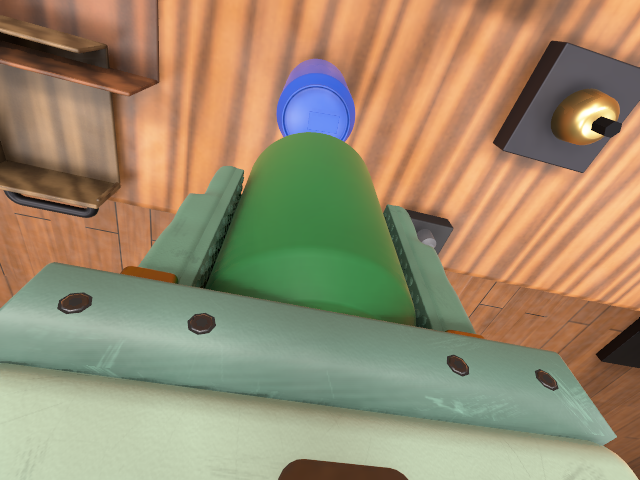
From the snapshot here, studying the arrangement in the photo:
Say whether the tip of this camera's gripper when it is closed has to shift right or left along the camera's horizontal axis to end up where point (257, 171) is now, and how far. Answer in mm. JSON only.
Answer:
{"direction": "left", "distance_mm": 23}

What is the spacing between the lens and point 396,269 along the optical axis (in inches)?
3.66

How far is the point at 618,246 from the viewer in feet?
1.590

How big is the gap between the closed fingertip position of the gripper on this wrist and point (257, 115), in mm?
263

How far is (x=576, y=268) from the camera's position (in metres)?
0.509

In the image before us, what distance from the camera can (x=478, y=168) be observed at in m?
0.412

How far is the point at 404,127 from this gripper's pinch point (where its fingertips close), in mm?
277

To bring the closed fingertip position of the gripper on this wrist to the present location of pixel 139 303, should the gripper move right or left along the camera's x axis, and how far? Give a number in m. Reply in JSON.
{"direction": "left", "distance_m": 0.029}

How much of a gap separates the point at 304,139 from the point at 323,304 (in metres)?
0.096

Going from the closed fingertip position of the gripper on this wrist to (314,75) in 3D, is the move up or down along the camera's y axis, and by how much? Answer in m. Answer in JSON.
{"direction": "up", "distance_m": 0.111}

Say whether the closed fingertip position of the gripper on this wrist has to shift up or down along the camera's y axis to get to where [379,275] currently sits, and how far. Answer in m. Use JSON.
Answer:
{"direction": "down", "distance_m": 0.025}

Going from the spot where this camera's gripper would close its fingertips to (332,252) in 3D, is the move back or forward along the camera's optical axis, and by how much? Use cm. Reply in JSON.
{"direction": "back", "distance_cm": 7.1}

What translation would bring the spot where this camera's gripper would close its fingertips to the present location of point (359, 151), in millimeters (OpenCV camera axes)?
(51, -92, 246)

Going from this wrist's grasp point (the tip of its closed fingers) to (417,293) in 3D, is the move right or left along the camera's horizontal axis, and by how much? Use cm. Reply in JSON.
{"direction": "right", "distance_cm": 3.5}

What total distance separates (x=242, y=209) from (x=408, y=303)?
2.51 inches

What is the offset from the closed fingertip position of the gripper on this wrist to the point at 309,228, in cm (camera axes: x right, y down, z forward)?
(0.0, 1.3, -6.4)

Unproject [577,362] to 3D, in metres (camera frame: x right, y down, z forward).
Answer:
(1.508, 0.718, 1.909)

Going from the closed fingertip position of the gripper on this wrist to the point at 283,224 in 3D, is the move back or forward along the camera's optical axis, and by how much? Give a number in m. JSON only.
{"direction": "back", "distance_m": 0.061}

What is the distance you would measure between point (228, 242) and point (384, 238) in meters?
0.049

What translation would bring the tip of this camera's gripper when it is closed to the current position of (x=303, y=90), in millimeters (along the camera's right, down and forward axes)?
(-9, -98, 97)
